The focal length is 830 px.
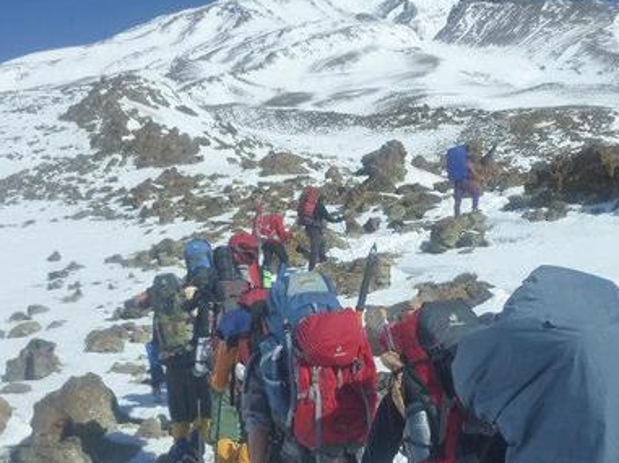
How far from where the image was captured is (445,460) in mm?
2967

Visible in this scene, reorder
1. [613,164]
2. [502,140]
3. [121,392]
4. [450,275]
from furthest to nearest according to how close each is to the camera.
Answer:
[502,140], [613,164], [450,275], [121,392]

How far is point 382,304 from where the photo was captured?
11.5 meters

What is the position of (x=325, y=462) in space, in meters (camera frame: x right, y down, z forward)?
(0.08, 1.09, 3.90)

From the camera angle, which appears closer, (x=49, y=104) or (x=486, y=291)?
(x=486, y=291)

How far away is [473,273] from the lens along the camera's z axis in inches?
466

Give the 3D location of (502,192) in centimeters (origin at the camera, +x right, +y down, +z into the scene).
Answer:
(456, -93, 1938)

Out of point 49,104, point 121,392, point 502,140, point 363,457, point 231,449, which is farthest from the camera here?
point 49,104

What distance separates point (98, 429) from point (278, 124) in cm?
4254

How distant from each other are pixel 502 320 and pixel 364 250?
13313 millimetres

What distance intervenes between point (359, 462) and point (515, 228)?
39.3 feet

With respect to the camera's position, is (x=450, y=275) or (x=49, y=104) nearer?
(x=450, y=275)

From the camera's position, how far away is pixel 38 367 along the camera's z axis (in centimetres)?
1065

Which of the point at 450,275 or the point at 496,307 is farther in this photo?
the point at 450,275

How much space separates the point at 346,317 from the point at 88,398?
16.1 ft

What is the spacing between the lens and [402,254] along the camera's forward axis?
1458 centimetres

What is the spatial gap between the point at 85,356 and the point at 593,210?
9.52m

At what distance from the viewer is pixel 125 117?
110ft

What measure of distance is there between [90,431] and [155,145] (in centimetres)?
2177

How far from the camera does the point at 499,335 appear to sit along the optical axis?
2057mm

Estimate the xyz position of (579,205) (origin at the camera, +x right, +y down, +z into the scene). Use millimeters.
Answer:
(5347, -535, 16084)

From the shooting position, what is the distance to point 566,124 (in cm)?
3453

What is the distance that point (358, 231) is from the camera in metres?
16.7
